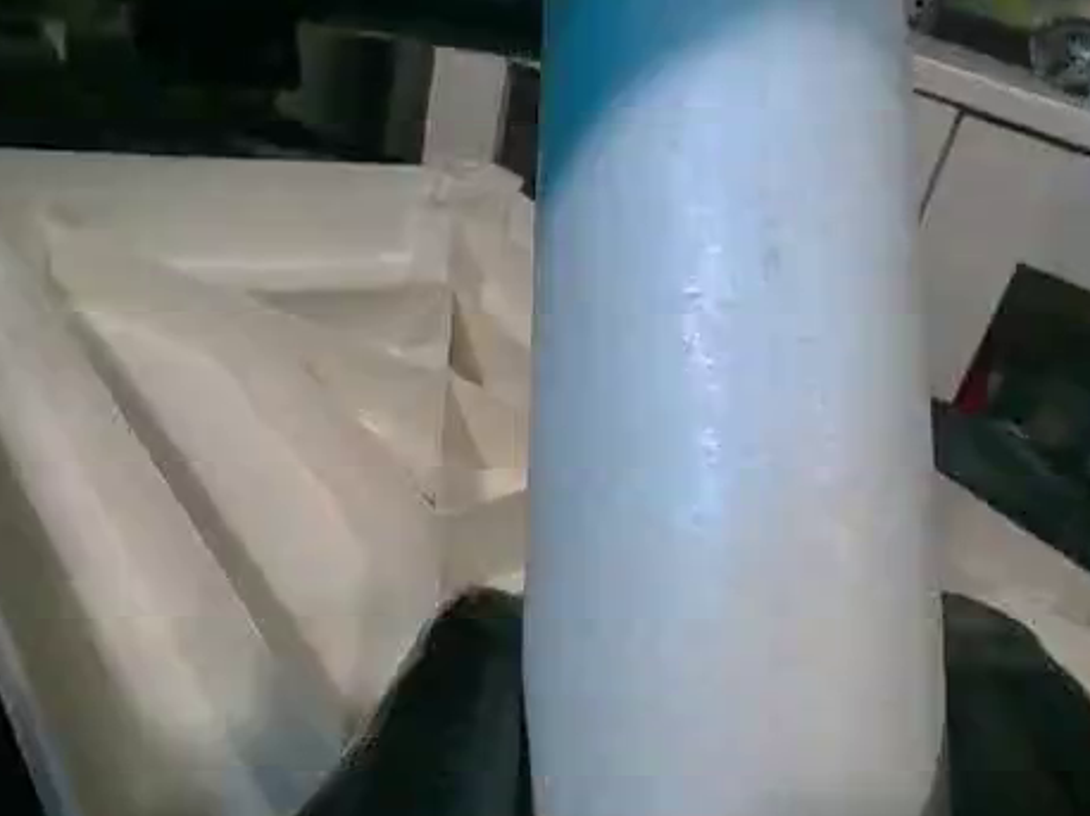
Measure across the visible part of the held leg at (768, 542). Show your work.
Real size ≈ 3.7 cm
Edge pixels: (531, 542), (929, 542)
Apparent size = 929 - 531 = 398 px
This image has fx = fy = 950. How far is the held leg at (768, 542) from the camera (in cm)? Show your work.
Depth = focal length * real size / apparent size = 950 * 3.7 / 398 = 8.8 cm
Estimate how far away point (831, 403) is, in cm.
8.5
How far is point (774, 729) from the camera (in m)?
0.079
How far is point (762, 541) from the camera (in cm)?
8.2
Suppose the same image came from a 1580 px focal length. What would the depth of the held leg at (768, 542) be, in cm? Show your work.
Depth = focal length * real size / apparent size = 1580 * 3.7 / 398 = 14.7 cm
